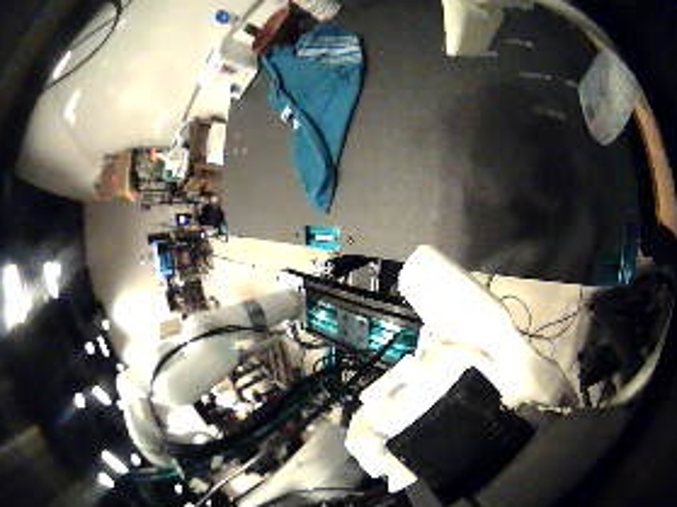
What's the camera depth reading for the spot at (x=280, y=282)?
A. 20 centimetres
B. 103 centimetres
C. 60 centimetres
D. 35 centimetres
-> C
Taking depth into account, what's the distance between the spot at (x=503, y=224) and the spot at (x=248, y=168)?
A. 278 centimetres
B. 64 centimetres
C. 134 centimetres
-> B
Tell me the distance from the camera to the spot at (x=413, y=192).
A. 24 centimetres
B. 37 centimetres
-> A
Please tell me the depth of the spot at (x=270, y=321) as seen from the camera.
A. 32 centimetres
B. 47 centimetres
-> B
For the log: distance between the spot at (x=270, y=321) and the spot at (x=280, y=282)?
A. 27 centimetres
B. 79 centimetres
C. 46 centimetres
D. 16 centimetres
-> D
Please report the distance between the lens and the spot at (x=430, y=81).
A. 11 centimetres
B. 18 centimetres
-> B
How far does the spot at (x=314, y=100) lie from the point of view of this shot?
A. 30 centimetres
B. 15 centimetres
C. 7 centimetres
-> A
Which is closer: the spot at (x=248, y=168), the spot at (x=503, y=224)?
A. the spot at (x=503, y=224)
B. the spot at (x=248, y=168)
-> A
